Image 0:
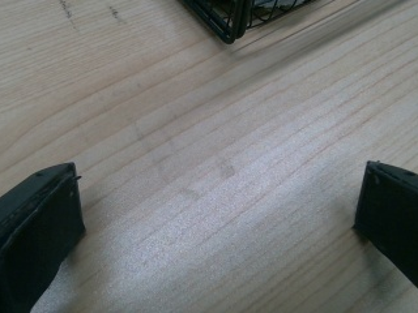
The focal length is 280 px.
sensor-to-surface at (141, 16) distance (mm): 143
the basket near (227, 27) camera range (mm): 123
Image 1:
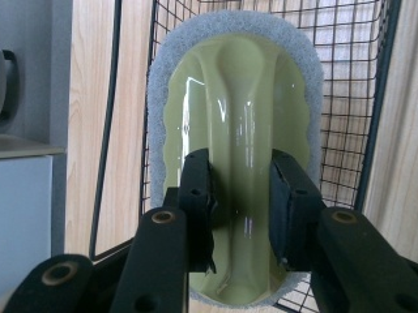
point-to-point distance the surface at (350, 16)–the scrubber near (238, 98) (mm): 165
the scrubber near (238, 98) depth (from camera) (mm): 92
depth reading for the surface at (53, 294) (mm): 52
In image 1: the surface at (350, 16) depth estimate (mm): 202
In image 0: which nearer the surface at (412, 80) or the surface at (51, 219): surface at (51, 219)
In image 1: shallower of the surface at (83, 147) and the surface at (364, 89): surface at (364, 89)
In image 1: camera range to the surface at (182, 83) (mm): 105
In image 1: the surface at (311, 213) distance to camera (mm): 77
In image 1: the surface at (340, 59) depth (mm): 208
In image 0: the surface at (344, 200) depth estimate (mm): 106
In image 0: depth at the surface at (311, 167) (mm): 111
